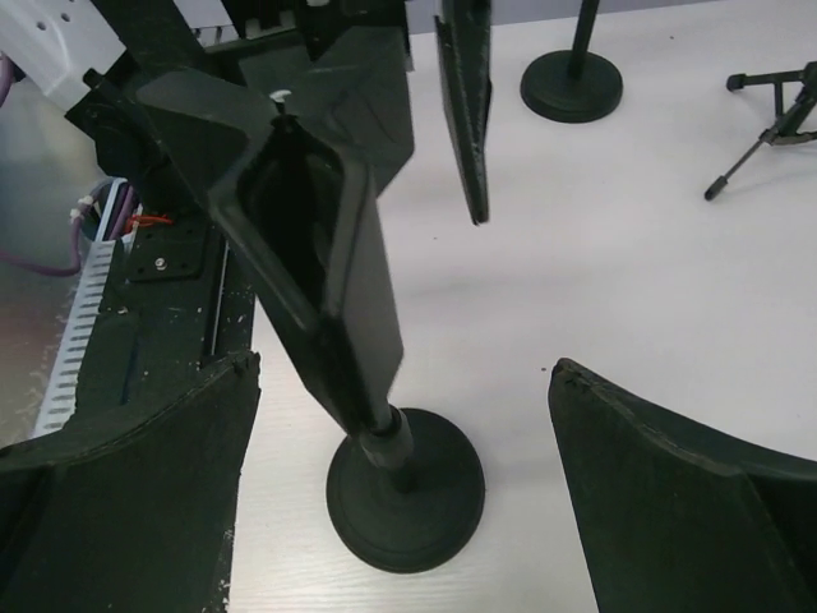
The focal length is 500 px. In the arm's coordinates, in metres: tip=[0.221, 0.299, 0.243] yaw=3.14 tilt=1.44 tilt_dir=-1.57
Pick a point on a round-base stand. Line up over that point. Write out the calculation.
Round-base stand: at (412, 530)
Spot straight below the gripper: (421, 506)
Error right in the picture ≈ -0.006 m
Error up in the picture ≈ -0.015 m
Picture right, in the arm's axes = (cos(yaw), sin(yaw)) = (cos(3.14), sin(3.14)) = (-1.000, 0.002)
Picture up, in the arm's axes = (-sin(yaw), cos(yaw)) = (-0.002, -1.000)
Move = error right × picture right + error up × picture up = -0.006 × (-1.000, 0.002) + (-0.015) × (-0.002, -1.000) = (0.006, 0.015) m
Goal = tip + move = (0.221, 0.299) + (0.006, 0.015) = (0.227, 0.314) m
Distance to move = √(0.006² + 0.015²) = 0.016 m
Already lined up (within 0.02 m)? 0.016 < 0.02, so yes
